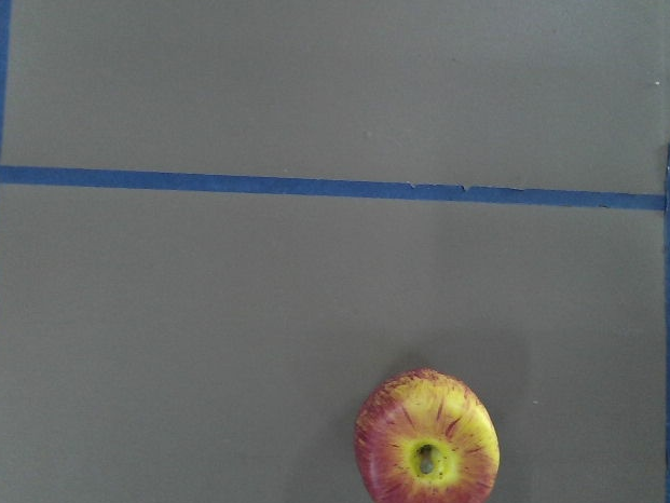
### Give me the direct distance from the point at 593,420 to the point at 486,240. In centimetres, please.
12.6

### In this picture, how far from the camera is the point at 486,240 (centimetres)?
29.6

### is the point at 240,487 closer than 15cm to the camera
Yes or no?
no

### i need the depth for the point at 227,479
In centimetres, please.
27.6

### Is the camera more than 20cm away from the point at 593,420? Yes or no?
yes

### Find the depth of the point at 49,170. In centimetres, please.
27.2

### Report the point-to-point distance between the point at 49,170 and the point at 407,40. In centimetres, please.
21.5

